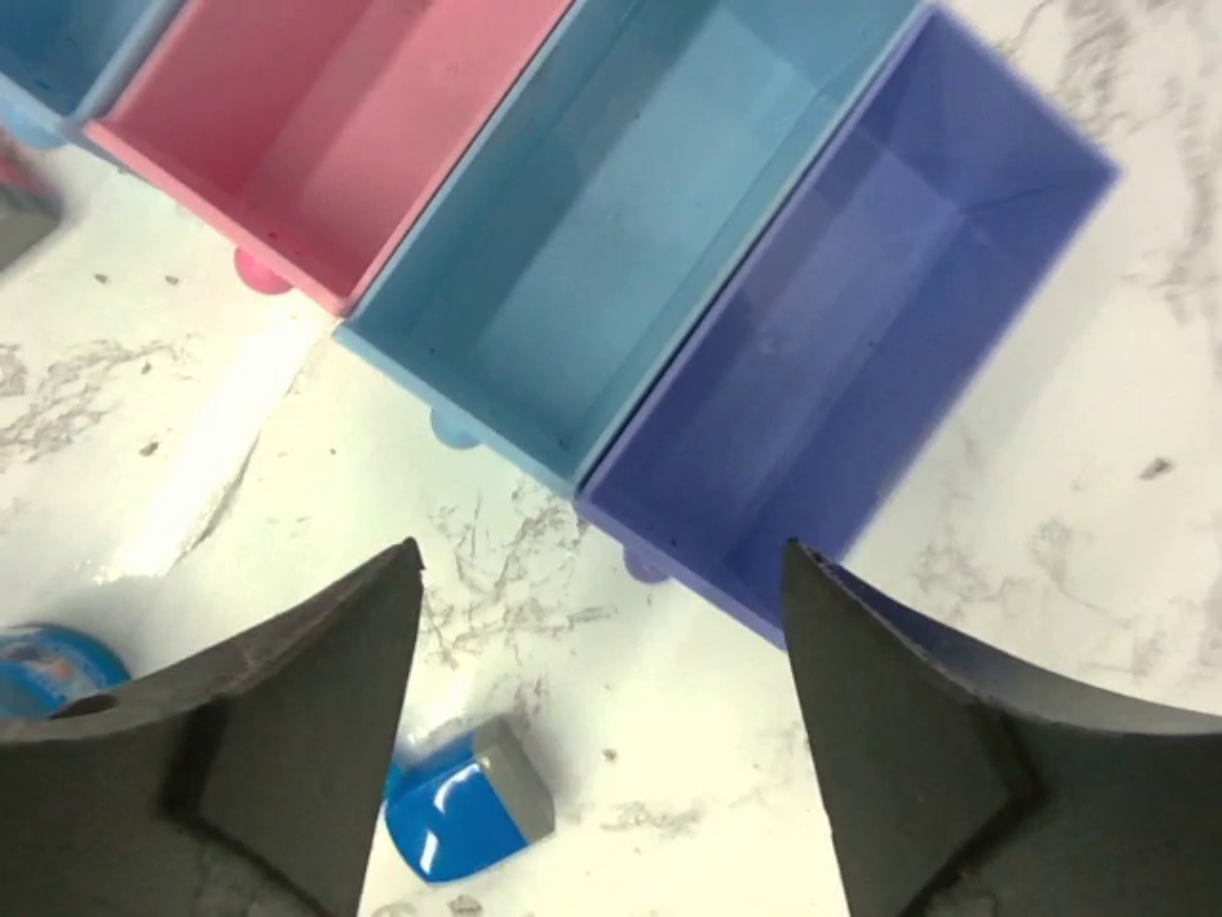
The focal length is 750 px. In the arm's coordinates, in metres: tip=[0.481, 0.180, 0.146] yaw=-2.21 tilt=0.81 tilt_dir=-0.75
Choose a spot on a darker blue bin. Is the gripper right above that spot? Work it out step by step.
Darker blue bin: pixel (787, 419)
Where the gripper would land: (578, 526)
Offset right in the image: about 0.084 m
Offset up in the image: about 0.028 m
Image right, in the arm's axes = (cos(yaw), sin(yaw)) = (cos(-2.21), sin(-2.21)) = (-0.597, -0.803)
Image up, in the arm's axes = (-sin(yaw), cos(yaw)) = (0.803, -0.597)
Move = offset right * image right + offset up * image up = 0.084 * (-0.597, -0.803) + 0.028 * (0.803, -0.597) = (-0.028, -0.084) m
Goal = tip + move = (0.481, 0.180) + (-0.028, -0.084) = (0.453, 0.096) m
Length of the move = sqrt((-0.028)^2 + (-0.084)^2) = 0.089 m
Lined up (within 0.02 m)? 0.089 >= 0.02, so no
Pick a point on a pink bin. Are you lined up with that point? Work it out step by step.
Pink bin: pixel (308, 123)
Where the gripper would land: (578, 526)
Offset right in the image: about -0.085 m
Offset up in the image: about 0.129 m
Image right, in the arm's axes = (cos(yaw), sin(yaw)) = (cos(-2.21), sin(-2.21)) = (-0.597, -0.803)
Image up, in the arm's axes = (-sin(yaw), cos(yaw)) = (0.803, -0.597)
Move = offset right * image right + offset up * image up = -0.085 * (-0.597, -0.803) + 0.129 * (0.803, -0.597) = (0.154, -0.009) m
Goal = tip + move = (0.481, 0.180) + (0.154, -0.009) = (0.635, 0.171) m
Length of the move = sqrt(0.154^2 + (-0.009)^2) = 0.154 m
Lined up (within 0.02 m)? 0.154 >= 0.02, so no
